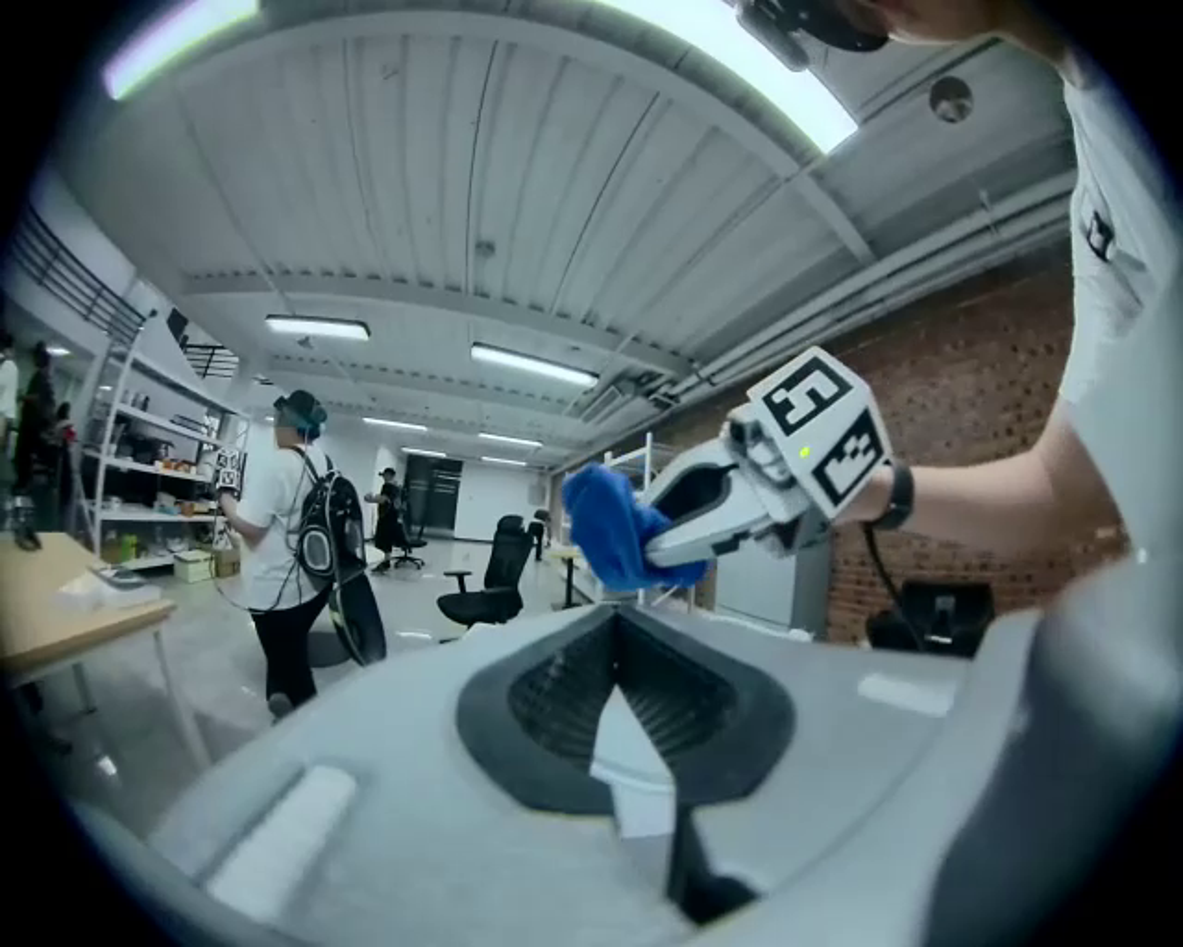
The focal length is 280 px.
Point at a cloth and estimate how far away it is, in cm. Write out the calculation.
Position in the image: (605, 526)
Endpoints: (590, 564), (657, 509)
Size in pixels = √((657 − 590)² + (564 − 509)²) = 87 px
Real size ≈ 6.2 cm
Depth = focal length × real size / size in pixels = 280 × 6.2 / 87 = 20.0 cm
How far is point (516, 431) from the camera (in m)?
4.68
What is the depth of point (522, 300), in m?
1.99
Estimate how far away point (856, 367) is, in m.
1.36
